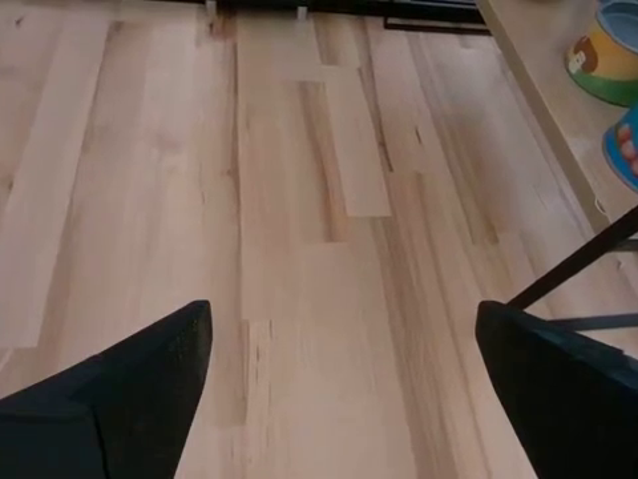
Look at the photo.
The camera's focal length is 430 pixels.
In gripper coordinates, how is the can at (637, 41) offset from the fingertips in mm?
right: 190 mm, up: 80 mm, forward: 193 mm

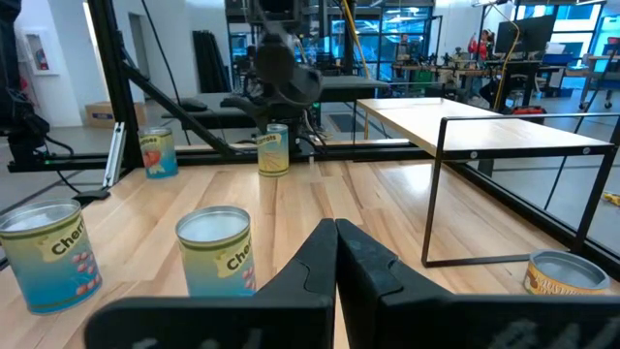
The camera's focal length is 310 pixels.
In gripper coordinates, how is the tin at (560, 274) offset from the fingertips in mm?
right: 253 mm, down: 153 mm, forward: 172 mm

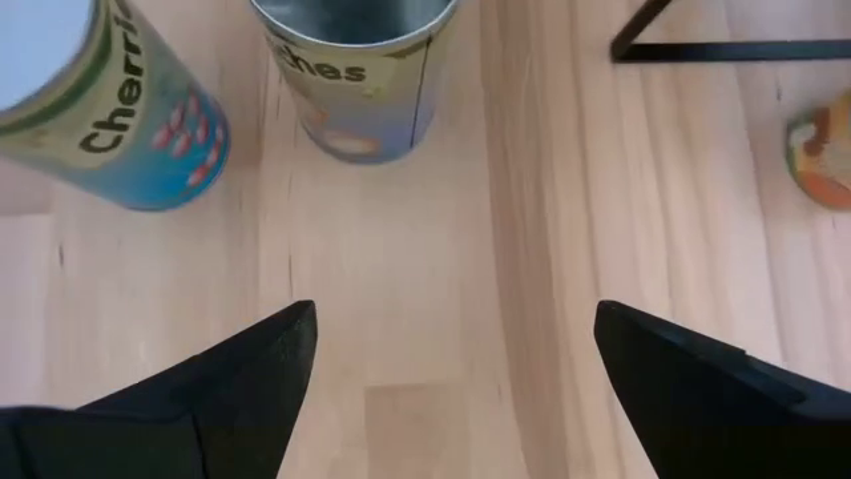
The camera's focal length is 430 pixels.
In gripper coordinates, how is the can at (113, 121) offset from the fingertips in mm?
left: 103 mm, up: 45 mm, forward: 37 mm

